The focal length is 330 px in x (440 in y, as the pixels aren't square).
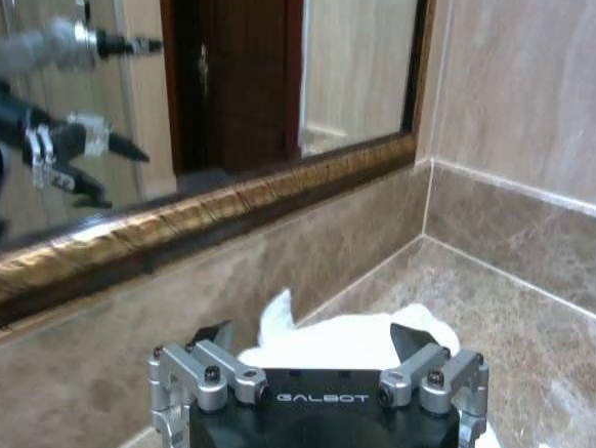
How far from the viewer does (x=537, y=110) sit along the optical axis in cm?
51.3

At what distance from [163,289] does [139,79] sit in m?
1.328

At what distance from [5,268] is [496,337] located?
0.512 meters

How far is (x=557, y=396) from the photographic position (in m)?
0.381

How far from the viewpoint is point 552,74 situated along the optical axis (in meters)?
0.493

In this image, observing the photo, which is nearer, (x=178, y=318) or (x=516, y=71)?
(x=178, y=318)

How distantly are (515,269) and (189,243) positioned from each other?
53.2 centimetres

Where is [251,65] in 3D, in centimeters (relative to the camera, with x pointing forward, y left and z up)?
(100.9, 14.2, 36.3)

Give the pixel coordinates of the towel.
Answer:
(357, 341)

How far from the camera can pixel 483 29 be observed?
1.781 feet

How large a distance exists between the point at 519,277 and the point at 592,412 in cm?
21.2

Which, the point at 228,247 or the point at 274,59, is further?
the point at 274,59

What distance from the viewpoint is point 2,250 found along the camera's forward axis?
0.665 feet

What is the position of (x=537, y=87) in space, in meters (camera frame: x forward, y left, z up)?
(0.508, -0.364, 0.156)

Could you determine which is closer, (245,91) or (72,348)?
(72,348)

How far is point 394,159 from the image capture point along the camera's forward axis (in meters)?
0.507

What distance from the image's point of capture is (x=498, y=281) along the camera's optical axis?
0.548 metres

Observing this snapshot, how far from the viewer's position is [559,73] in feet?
1.599
